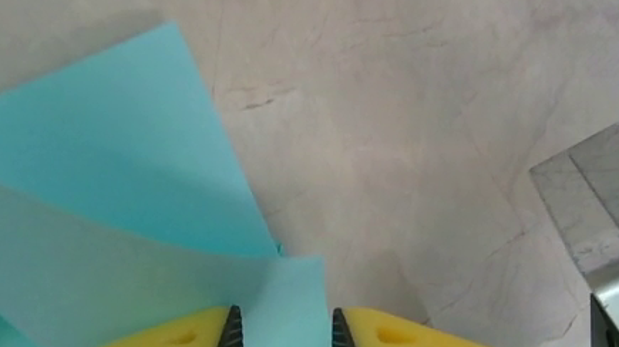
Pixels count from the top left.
In the left-right direction, the paper located at (114,138) is displaced from the claw by 1.4 in left.
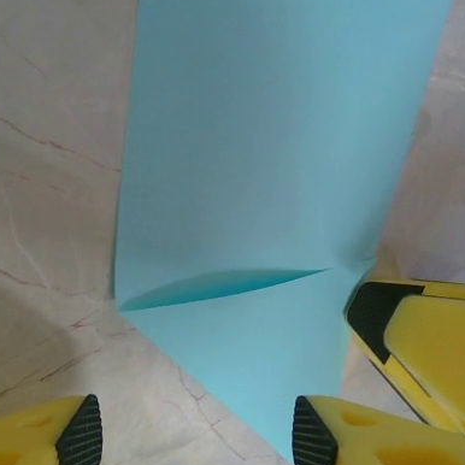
In the left-right direction, the paper located at (283,64) is displaced from the claw by 0.7 in right.
